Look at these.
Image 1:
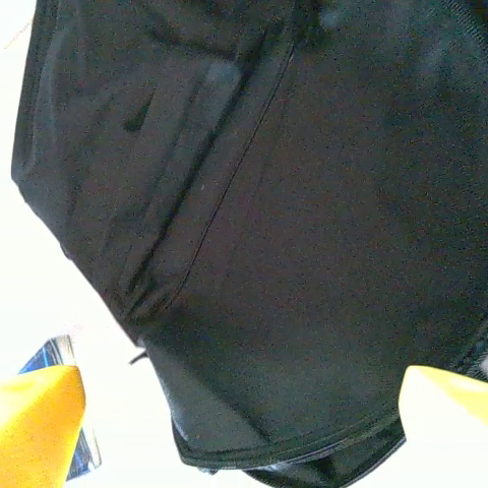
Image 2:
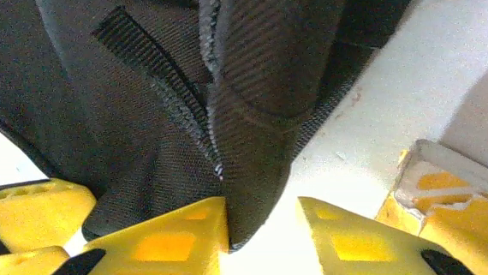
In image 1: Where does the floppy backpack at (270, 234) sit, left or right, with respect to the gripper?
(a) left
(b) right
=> b
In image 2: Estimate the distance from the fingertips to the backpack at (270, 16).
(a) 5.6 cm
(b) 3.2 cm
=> a
